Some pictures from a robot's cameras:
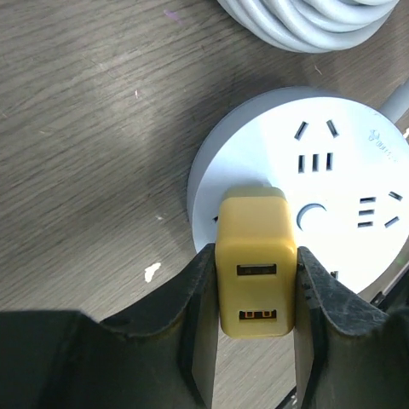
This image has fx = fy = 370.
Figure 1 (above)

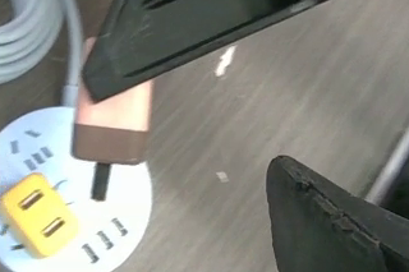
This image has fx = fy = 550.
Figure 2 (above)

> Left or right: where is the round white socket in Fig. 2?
Left
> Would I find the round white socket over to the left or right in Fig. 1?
Right
